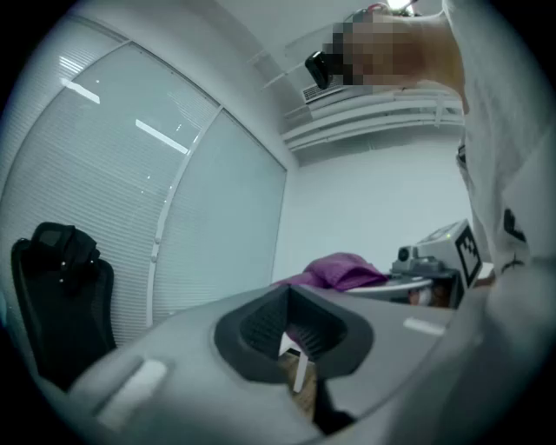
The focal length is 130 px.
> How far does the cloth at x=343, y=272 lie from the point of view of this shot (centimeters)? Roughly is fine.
10
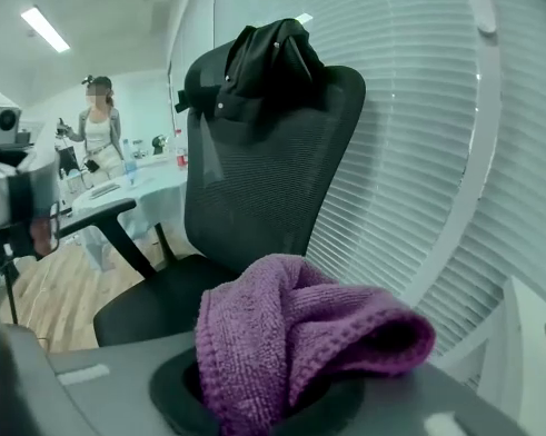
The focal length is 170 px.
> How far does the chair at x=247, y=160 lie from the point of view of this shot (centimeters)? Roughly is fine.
41
